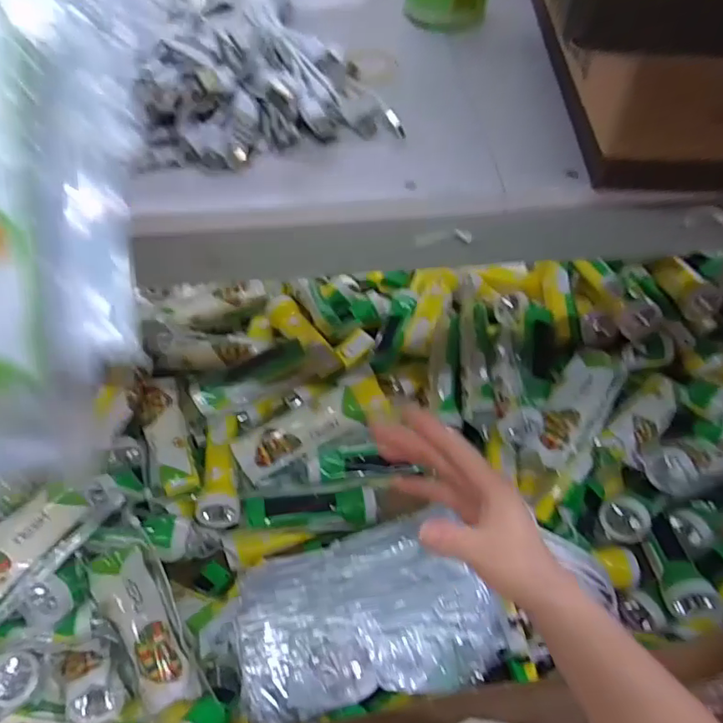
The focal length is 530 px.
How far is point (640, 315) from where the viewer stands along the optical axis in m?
0.715

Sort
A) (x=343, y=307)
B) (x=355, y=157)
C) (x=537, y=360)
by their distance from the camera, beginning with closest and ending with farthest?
(x=355, y=157), (x=537, y=360), (x=343, y=307)

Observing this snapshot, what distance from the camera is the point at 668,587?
603 mm

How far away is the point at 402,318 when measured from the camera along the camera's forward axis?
0.843 metres

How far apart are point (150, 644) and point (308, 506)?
243 millimetres

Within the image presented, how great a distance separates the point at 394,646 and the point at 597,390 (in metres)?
0.399

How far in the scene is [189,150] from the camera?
33.8cm

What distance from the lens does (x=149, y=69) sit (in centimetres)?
32.3

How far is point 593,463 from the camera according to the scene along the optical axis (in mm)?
672

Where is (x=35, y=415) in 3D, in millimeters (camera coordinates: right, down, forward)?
(-124, 22, 194)

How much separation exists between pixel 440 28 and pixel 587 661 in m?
0.485

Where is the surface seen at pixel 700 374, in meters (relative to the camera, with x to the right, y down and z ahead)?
(0.479, 0.028, 0.772)

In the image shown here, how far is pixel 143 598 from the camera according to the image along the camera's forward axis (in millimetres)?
525

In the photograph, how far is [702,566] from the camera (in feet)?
2.145

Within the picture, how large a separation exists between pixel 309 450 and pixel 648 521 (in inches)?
16.17

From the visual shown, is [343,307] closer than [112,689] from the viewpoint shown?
No

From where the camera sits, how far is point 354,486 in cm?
67.5

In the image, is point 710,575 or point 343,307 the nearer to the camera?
point 710,575

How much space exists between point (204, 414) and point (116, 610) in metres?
0.277

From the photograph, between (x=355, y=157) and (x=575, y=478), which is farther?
(x=575, y=478)

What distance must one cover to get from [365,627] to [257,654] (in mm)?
116

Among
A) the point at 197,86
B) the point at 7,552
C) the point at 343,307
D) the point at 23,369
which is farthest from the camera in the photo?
the point at 343,307

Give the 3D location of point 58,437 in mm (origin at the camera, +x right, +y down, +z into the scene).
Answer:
(-119, 32, 201)
